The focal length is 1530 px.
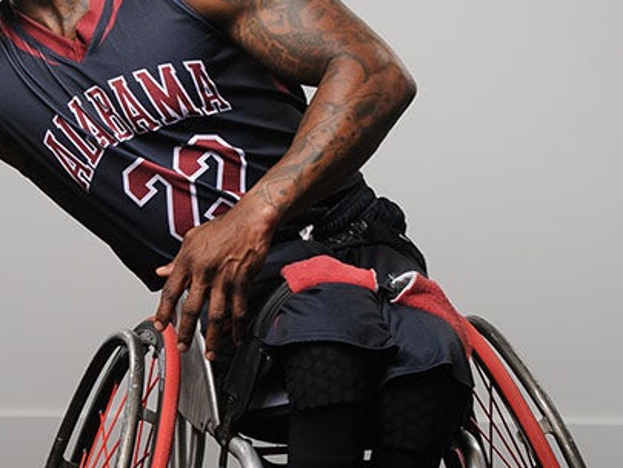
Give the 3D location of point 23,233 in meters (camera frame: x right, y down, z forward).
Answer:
(-0.66, 0.00, 3.45)

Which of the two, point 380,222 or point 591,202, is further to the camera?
point 591,202

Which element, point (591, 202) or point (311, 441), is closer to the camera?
point (311, 441)

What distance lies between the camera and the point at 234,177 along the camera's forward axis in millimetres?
2142

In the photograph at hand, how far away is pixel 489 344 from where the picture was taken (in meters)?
2.18

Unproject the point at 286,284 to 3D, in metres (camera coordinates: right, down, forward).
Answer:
(-0.03, 0.06, 1.95)

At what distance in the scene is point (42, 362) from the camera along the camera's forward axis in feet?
11.5

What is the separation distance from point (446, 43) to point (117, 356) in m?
1.60

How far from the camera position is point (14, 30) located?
2189mm

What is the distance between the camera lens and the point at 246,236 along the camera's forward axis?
1832 mm

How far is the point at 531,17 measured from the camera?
3431 mm

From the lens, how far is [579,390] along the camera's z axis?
3.53m

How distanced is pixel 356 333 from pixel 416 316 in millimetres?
102

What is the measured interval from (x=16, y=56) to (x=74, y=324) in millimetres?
1397

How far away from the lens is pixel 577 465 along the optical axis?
1.91 metres

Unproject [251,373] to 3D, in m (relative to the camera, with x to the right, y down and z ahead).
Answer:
(-0.07, 0.17, 1.89)

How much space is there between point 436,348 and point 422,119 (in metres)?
1.63

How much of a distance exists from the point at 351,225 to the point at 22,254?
1479 millimetres

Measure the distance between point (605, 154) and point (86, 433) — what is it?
168 cm

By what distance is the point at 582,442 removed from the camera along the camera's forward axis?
3.53 meters

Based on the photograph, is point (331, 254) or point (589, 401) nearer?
point (331, 254)
